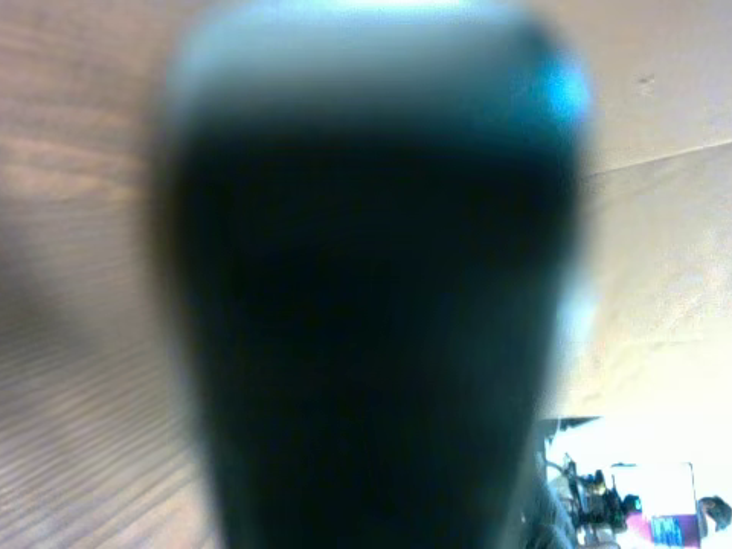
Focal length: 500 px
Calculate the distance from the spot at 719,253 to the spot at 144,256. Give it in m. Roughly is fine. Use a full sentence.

A straight line from the spot at 719,253 to the spot at 144,256 would be 0.80 m long.

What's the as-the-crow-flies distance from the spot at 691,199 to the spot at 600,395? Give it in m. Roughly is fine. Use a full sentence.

The spot at 691,199 and the spot at 600,395 are 0.35 m apart.

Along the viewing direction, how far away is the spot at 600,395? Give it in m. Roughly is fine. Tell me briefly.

The camera depth at the spot at 600,395 is 0.85 m.

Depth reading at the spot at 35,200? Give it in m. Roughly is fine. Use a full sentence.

The spot at 35,200 appears at a camera distance of 0.23 m.

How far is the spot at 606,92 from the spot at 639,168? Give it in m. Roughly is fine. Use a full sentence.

The vector from the spot at 606,92 to the spot at 639,168 has a length of 0.13 m.

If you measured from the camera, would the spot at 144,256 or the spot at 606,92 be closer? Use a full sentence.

Of the spot at 144,256 and the spot at 606,92, the camera is closer to the spot at 144,256.

